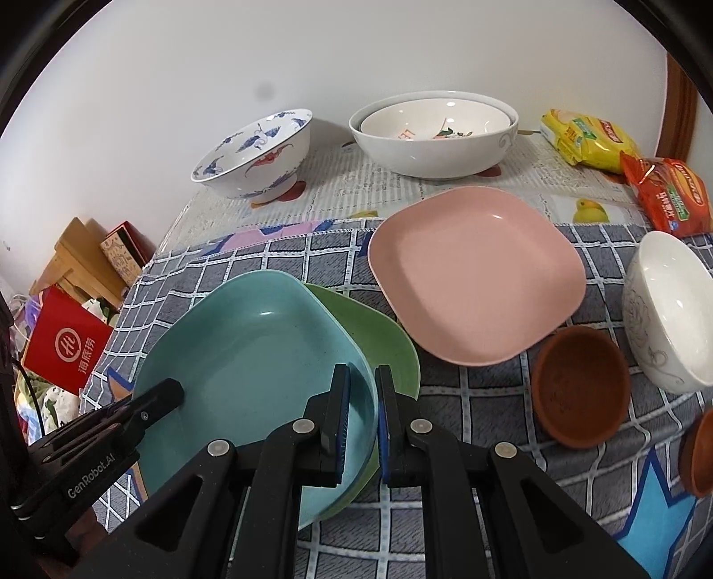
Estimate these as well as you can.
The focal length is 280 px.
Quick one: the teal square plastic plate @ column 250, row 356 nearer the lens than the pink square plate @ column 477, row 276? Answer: yes
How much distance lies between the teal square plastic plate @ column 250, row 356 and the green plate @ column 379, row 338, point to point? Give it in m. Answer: ~0.081 m
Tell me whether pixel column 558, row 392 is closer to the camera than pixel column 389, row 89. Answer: yes
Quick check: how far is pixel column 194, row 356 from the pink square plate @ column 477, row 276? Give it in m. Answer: ~0.210 m
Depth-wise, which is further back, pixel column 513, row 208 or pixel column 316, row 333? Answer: pixel column 513, row 208
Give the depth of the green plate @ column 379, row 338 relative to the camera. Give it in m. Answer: ~0.160 m
